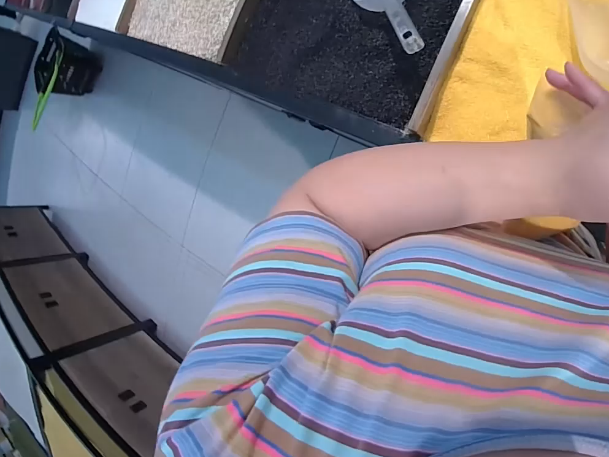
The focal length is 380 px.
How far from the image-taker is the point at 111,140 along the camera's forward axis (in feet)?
6.612

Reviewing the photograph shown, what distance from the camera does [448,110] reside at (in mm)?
476

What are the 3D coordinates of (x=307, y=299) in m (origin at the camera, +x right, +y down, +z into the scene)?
(0.001, 0.044, 0.233)

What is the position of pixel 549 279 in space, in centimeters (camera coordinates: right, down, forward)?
(16.2, 3.8, 21.3)

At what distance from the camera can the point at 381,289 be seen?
227mm

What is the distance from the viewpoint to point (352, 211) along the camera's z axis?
274 mm

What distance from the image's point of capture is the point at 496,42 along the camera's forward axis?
425mm

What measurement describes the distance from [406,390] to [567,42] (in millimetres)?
519

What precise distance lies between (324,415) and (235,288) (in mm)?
108

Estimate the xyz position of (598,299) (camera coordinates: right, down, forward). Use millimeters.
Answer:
(194, 54, 195)

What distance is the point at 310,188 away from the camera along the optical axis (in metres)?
0.301

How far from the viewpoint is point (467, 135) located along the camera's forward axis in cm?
47.1

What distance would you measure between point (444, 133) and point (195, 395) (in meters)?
0.461

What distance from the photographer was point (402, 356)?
18.1 cm

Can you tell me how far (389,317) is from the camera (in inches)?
7.93
